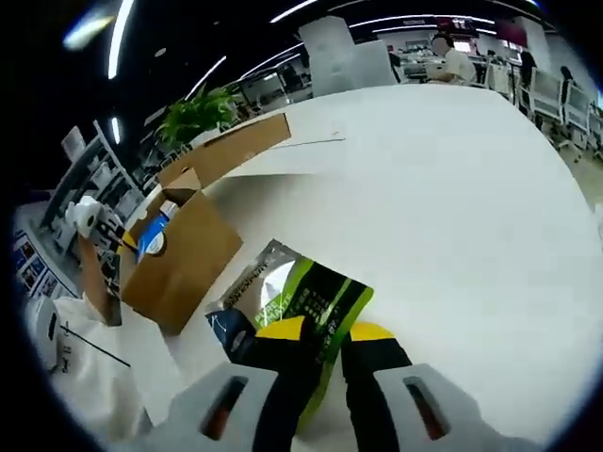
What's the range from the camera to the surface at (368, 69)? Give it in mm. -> about 707 mm
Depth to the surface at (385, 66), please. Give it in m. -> about 0.651 m
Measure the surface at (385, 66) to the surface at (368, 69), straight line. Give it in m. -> about 0.091 m
